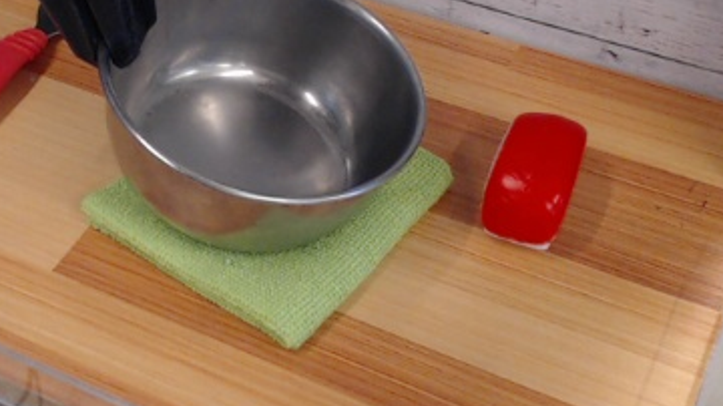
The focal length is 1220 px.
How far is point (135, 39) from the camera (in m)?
0.424
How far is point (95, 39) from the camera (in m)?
0.439
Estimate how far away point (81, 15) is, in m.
0.428
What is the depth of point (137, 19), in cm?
41.9
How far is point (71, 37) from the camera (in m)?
0.430
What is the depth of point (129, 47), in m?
0.426
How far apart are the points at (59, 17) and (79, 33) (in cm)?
0.9
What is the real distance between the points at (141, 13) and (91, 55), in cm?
2.3
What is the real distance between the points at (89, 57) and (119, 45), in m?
0.015
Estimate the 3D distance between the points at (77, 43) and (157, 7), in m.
0.032
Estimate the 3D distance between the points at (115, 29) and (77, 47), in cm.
1.9
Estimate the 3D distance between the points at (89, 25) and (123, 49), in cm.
1.7
